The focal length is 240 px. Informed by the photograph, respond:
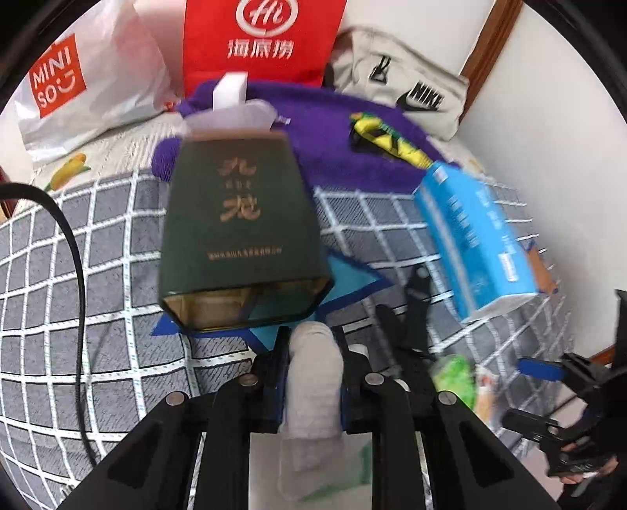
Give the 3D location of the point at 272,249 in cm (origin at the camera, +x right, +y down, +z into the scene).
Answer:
(-1.6, -1.0, 10.2)

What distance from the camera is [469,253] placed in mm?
175

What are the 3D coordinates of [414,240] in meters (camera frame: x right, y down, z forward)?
(0.104, -0.031, 0.220)

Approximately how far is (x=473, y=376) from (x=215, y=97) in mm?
354

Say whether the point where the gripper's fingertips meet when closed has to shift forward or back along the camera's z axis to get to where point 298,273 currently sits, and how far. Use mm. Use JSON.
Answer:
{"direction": "back", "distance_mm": 30}

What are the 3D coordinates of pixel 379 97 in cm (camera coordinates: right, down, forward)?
(12.3, -30.7, 32.9)

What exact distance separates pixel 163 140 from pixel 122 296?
0.403ft

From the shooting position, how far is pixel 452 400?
0.06 metres

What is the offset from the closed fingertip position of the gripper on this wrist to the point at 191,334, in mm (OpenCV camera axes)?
(-72, 3, 1)

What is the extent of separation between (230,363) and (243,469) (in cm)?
9.2

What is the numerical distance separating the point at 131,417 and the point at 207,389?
0.06m

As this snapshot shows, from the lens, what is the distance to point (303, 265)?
10.3cm

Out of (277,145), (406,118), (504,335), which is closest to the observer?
(277,145)

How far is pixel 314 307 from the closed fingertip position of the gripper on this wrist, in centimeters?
1.8

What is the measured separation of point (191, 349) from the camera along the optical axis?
128 millimetres

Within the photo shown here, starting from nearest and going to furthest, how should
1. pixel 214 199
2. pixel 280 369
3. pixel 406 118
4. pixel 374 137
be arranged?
pixel 280 369
pixel 214 199
pixel 374 137
pixel 406 118

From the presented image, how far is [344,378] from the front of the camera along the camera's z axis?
3.14 inches

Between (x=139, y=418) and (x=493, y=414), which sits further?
(x=493, y=414)

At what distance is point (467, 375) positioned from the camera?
0.14 m

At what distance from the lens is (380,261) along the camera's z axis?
193 millimetres

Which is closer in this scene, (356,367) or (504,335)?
(356,367)

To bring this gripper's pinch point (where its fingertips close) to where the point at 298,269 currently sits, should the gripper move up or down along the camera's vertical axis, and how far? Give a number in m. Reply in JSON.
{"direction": "up", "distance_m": 0.036}

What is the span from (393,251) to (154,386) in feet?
0.69

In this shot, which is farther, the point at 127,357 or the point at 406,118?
the point at 406,118

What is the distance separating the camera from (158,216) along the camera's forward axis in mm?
159

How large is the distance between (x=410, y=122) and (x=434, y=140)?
5.27 inches

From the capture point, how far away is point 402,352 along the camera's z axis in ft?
0.46
